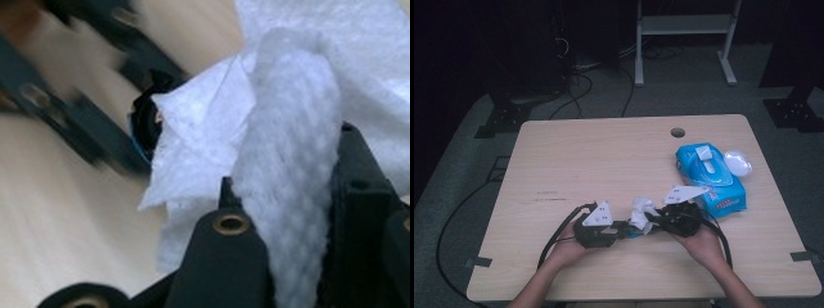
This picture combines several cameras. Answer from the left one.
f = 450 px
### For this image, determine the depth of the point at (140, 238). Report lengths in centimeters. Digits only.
19

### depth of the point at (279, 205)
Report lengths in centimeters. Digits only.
8

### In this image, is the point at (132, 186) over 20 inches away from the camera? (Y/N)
N.

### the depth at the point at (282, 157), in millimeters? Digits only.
80

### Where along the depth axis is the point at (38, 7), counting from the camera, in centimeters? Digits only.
20

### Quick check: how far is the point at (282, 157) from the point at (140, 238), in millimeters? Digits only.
118

